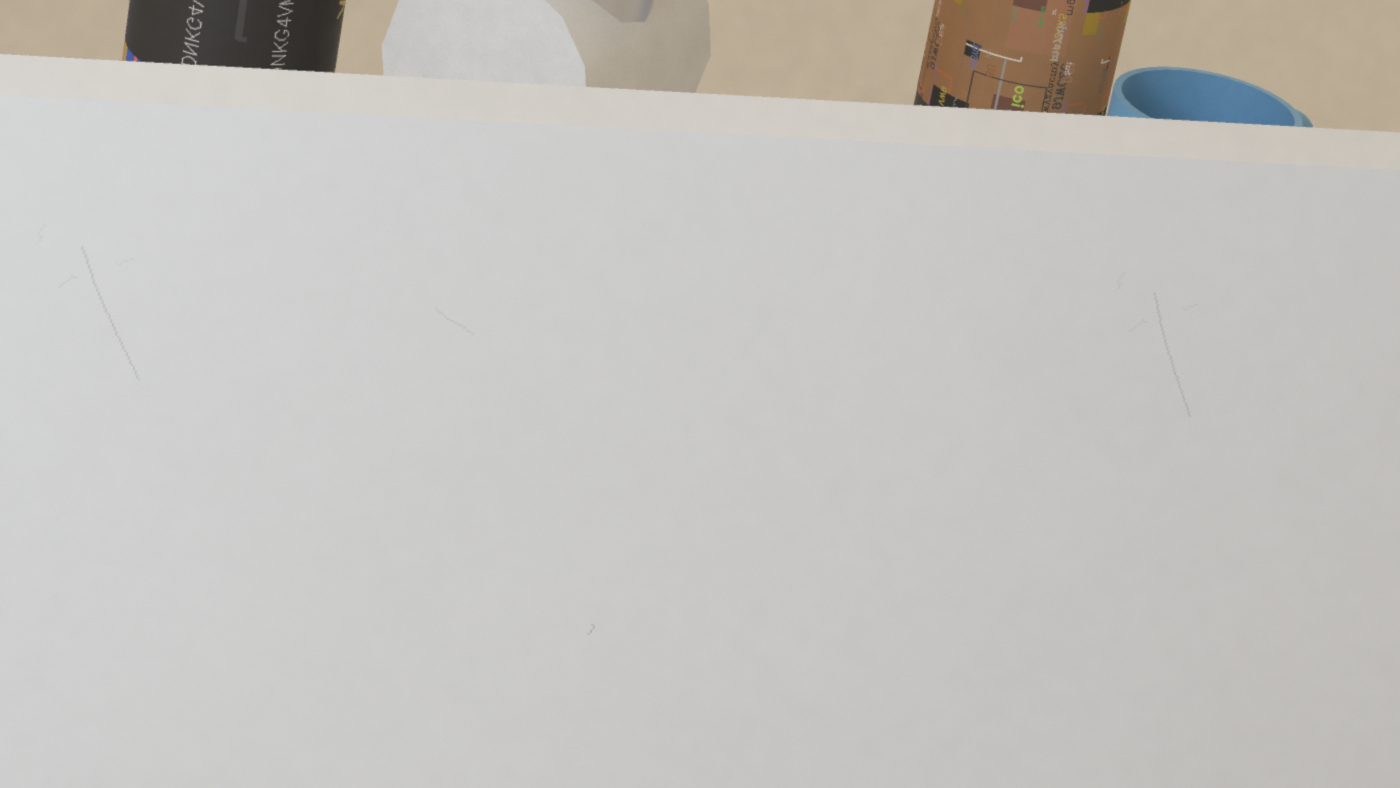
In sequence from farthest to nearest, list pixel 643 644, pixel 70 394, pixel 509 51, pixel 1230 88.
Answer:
1. pixel 1230 88
2. pixel 509 51
3. pixel 643 644
4. pixel 70 394

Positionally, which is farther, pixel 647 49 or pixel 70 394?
pixel 647 49

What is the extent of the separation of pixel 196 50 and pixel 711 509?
0.734 metres

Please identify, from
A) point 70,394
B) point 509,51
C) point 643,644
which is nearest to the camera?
point 70,394

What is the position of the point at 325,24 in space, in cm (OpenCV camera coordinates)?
(-13.3, -13.1, 167.9)

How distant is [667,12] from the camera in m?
1.638

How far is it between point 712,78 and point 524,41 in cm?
257.5

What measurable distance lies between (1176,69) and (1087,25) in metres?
0.039

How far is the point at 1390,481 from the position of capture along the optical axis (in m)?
1.010

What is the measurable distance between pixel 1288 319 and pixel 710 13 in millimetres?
3343

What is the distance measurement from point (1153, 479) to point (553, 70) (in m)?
0.630

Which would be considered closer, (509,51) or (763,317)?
(763,317)

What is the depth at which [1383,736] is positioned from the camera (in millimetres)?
1041

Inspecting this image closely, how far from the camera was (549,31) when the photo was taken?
1.590 meters

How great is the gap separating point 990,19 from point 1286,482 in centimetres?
86.2

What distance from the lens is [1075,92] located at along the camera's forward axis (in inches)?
73.34

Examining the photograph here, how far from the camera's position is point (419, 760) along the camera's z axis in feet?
3.205

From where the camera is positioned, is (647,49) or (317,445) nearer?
(317,445)

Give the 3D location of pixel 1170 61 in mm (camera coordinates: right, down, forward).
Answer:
(437, -309, 4404)

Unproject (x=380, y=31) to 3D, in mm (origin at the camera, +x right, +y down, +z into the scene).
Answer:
(-278, -316, 4130)

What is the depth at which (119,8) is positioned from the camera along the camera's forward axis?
4074 mm

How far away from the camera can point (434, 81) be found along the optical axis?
3.044ft

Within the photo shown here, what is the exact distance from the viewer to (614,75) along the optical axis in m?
1.606
